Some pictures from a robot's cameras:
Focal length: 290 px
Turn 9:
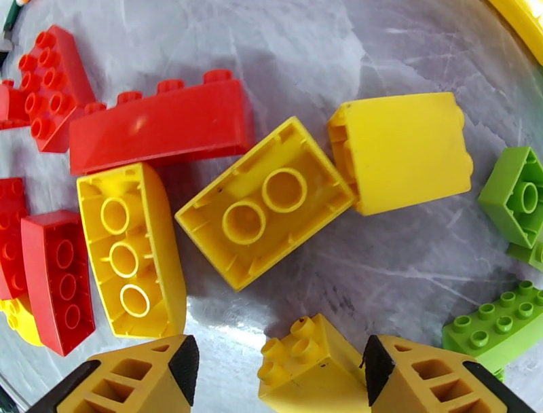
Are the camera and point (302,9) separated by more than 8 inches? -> No
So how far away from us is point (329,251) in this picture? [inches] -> 4.3 inches
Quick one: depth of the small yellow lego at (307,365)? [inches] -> 3.3 inches
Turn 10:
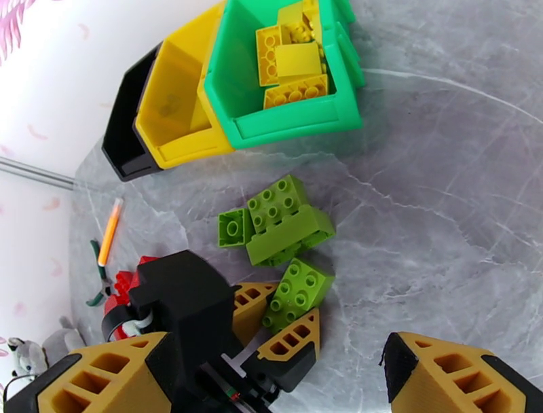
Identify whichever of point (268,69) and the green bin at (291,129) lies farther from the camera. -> Point (268,69)
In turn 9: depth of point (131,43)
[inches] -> 4.0 inches
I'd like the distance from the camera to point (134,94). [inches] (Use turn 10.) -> 15.7 inches
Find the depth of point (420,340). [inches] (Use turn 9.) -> 4.5 inches
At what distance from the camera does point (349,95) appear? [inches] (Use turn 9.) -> 4.0 inches
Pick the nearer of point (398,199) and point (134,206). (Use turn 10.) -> Point (398,199)
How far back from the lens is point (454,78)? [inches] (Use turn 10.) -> 7.2 inches
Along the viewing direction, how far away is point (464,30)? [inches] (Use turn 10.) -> 7.0 inches
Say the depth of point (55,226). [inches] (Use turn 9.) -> 3.5 inches
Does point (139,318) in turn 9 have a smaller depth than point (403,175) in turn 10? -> Yes
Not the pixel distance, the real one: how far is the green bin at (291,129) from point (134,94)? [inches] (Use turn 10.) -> 13.0 inches
